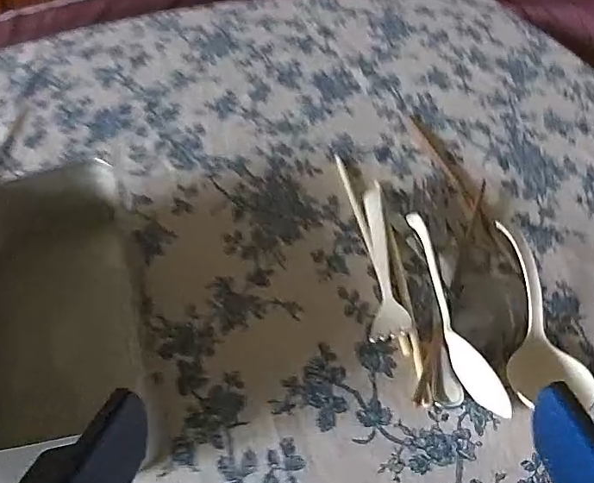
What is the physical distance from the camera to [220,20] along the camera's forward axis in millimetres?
654

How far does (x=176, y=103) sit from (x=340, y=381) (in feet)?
1.100

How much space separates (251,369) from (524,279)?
0.191 metres

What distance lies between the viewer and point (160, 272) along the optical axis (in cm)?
34.5

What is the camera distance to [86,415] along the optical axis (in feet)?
0.890

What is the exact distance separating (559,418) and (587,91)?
1.854 ft

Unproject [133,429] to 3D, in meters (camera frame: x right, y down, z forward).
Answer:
(-0.037, 0.041, 0.108)

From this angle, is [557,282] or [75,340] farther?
[557,282]

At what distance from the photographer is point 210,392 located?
0.283 m

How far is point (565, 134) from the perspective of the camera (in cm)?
46.6

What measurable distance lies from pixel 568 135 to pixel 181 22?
19.66 inches

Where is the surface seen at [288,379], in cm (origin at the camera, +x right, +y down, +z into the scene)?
(-0.5, 7.7, 28.8)

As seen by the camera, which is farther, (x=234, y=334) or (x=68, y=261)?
(x=68, y=261)

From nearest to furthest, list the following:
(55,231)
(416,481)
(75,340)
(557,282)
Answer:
(416,481) → (75,340) → (557,282) → (55,231)

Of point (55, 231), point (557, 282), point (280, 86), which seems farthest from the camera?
point (280, 86)

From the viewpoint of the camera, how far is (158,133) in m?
0.463

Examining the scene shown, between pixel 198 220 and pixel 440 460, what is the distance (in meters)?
0.233

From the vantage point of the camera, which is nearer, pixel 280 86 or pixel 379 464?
pixel 379 464

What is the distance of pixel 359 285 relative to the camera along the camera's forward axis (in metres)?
0.336

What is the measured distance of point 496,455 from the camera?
0.817ft

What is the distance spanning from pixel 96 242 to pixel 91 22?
2.618 ft

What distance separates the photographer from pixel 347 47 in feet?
1.934

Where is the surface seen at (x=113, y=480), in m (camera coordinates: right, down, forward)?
(-0.038, 0.048, 0.096)
